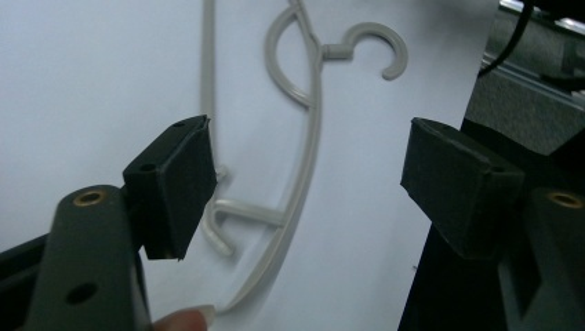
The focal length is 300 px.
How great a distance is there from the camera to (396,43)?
11.52 inches

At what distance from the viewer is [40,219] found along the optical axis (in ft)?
0.667

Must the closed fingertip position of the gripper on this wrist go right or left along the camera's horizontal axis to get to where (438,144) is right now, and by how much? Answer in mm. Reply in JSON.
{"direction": "right", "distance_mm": 41}

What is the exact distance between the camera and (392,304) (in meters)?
0.201

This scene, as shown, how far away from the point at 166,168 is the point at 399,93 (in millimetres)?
242

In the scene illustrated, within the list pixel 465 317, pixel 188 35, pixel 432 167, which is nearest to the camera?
pixel 432 167

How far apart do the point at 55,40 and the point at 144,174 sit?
0.283m

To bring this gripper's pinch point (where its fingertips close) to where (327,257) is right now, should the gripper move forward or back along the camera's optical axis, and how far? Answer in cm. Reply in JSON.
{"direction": "forward", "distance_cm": 10.3}

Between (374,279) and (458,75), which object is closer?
(374,279)

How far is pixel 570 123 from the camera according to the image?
3.667ft

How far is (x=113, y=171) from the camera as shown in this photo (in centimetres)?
22.3

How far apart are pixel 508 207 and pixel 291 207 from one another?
0.156 metres

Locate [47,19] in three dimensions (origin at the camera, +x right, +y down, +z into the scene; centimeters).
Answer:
(-22.7, -13.5, 27.6)

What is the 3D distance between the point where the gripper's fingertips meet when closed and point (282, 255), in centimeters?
12.2

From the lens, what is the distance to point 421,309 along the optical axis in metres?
0.206

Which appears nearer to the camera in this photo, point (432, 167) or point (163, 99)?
point (432, 167)

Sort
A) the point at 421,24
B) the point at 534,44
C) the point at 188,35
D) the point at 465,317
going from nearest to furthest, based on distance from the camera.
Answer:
1. the point at 465,317
2. the point at 188,35
3. the point at 421,24
4. the point at 534,44

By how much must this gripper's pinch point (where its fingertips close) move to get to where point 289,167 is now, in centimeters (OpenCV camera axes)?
(-0.8, 0.6, 12.8)

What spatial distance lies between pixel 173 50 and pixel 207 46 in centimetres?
3.1

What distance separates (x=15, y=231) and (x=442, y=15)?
1.373 feet

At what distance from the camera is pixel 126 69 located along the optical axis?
260 mm

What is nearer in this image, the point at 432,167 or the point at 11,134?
the point at 432,167

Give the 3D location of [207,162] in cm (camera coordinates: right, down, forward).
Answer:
(-3.1, -0.1, 10.9)

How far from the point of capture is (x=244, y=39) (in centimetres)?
28.5

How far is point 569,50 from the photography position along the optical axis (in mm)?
1272

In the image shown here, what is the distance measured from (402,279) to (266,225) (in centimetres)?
10.2

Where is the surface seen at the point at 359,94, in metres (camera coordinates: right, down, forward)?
(0.060, -0.064, 0.268)
